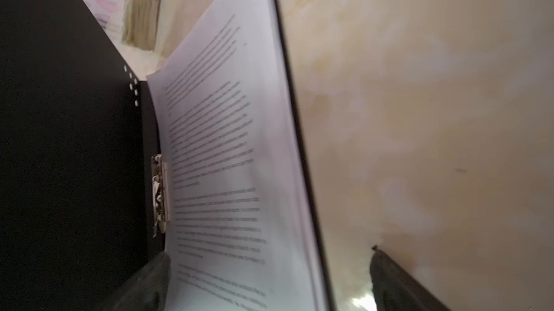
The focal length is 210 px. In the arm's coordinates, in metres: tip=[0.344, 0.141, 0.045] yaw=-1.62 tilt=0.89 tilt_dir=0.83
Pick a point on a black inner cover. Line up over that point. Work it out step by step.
Black inner cover: at (56, 152)
Where the gripper would land: (310, 240)
Offset right in the image ≈ -0.131 m
Offset up in the image ≈ 0.049 m
Image right, in the arm's axes = (cos(yaw), sin(yaw)) = (cos(-1.62), sin(-1.62)) = (-0.049, -0.999)
Image up, in the arm's axes = (-sin(yaw), cos(yaw)) = (0.999, -0.049)
Move = offset right × image right + offset up × image up = -0.131 × (-0.049, -0.999) + 0.049 × (0.999, -0.049) = (0.055, 0.128) m
Goal = tip + move = (0.344, 0.141) + (0.055, 0.128) = (0.399, 0.269) m
Distance to move = √(0.055² + 0.128²) = 0.139 m
Lined up already (within 0.02 m)? 0.139 ≥ 0.02, so no
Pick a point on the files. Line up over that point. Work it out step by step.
Files: at (225, 168)
Where the gripper would land: (310, 240)
Offset right in the image ≈ -0.082 m
Offset up in the image ≈ 0.037 m
Image right, in the arm's axes = (cos(yaw), sin(yaw)) = (cos(-1.62), sin(-1.62)) = (-0.049, -0.999)
Image up, in the arm's axes = (-sin(yaw), cos(yaw)) = (0.999, -0.049)
Move = offset right × image right + offset up × image up = -0.082 × (-0.049, -0.999) + 0.037 × (0.999, -0.049) = (0.041, 0.080) m
Goal = tip + move = (0.344, 0.141) + (0.041, 0.080) = (0.385, 0.221) m
Distance to move = √(0.041² + 0.080²) = 0.090 m
Lined up already (within 0.02 m)? 0.090 ≥ 0.02, so no
